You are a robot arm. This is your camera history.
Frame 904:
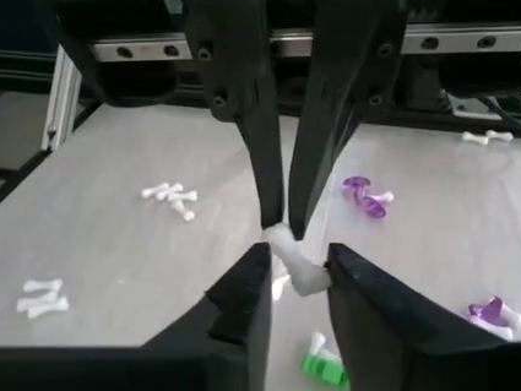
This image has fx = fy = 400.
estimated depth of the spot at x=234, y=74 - 0.134 meters.
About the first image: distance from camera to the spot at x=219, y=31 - 0.134 meters.
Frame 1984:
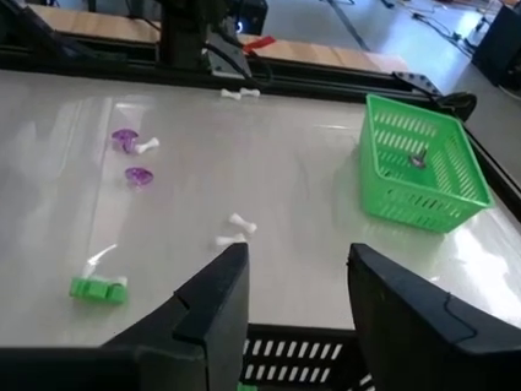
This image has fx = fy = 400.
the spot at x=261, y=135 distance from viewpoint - 0.447 meters.
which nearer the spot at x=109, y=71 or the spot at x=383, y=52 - The spot at x=109, y=71.
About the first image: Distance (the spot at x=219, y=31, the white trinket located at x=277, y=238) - 0.073 meters.
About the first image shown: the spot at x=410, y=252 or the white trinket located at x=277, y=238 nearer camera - The white trinket located at x=277, y=238.
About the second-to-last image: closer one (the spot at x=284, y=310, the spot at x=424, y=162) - The spot at x=284, y=310.
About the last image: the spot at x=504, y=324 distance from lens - 0.064 meters.
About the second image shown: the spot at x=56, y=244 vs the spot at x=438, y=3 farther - The spot at x=438, y=3.
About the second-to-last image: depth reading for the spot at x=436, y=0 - 0.141 meters.
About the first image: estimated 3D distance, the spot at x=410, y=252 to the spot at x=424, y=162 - 0.121 meters.
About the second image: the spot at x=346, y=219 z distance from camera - 0.377 meters.
